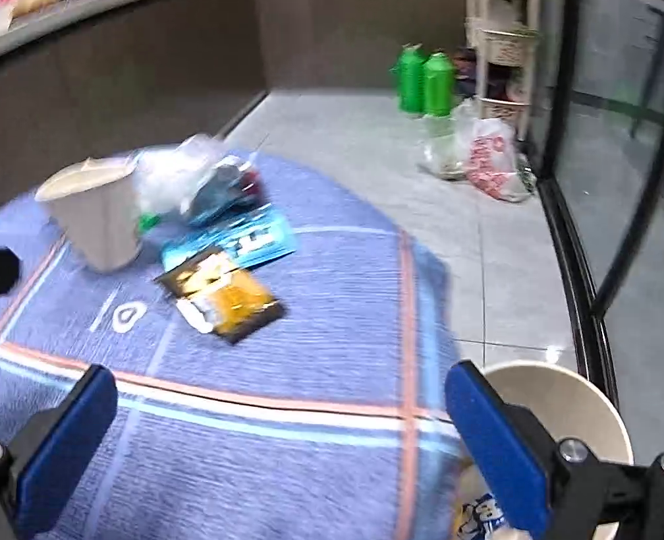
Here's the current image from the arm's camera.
How much is the distance from point column 553, row 192 to point column 526, row 473? [inches] No need to be exact. Spell it out.
fifty-seven inches

How far away from the viewer does point column 422, row 379 sit? [inches] No need to be exact. Spell it out.
nine inches

Depth reading at point column 101, row 242? [inches] No need to be exact. Spell it out.
eleven inches

What's farther from the viewpoint: point column 526, row 473 or point column 132, row 109?
point column 132, row 109

Looking at this photo, what's the depth of point column 553, row 192? [inches] No need to be exact. Spell it out.
fifty inches

